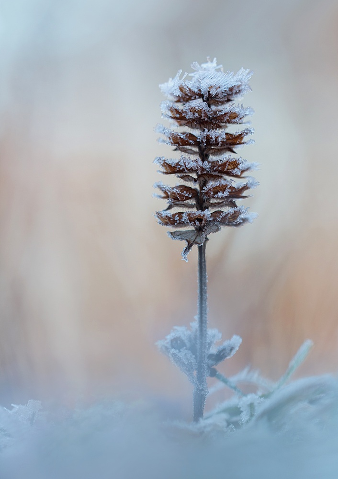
<question>the depth at the frosty stem at x=202, y=339 (centimeters)? Round it. Format: JSON</question>
<answer>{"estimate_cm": 9}</answer>
